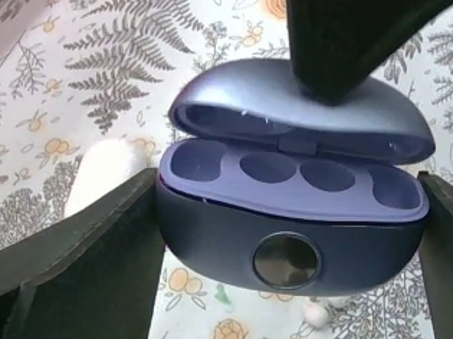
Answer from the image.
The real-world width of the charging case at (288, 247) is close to 6.0 cm.
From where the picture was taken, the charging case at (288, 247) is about 12.1 cm away.
